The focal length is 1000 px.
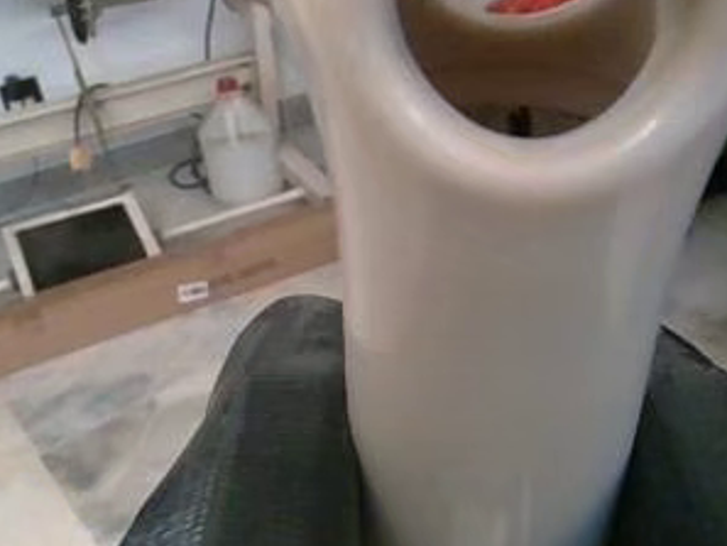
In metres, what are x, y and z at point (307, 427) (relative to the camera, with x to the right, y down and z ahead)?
(-0.004, 0.011, 0.071)

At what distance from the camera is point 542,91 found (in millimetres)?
65

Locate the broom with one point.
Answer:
[542,179]

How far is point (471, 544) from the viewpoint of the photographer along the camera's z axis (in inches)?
2.73

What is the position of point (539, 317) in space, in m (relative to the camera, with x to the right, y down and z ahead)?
(0.010, 0.003, 0.058)

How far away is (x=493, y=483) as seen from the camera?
66mm

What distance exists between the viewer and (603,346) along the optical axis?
6.0 cm

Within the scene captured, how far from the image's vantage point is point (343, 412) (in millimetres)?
73

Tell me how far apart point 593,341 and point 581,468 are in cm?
1.1

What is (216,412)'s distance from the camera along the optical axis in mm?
79

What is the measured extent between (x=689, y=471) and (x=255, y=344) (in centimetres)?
3.6

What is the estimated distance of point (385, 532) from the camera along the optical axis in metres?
0.072

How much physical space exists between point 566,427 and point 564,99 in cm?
2.1

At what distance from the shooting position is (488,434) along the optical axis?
0.207 feet
